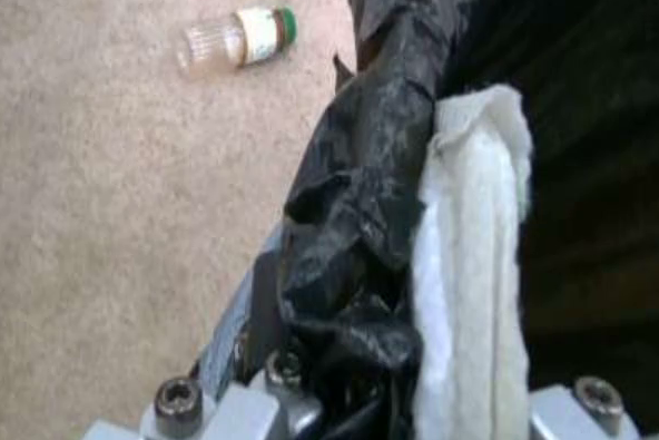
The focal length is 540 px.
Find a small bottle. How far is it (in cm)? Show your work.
Location: (226, 44)
Edge pixels: (177, 57), (295, 22)
Size in pixels = sqrt((295 - 177)**2 + (57 - 22)**2) = 123 px
True size ~ 16.3 cm
Depth = focal length * true size / size in pixels = 540 * 16.3 / 123 = 71.6 cm
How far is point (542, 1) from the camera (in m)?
0.155
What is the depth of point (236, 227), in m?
0.598
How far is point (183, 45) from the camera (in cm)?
70.3
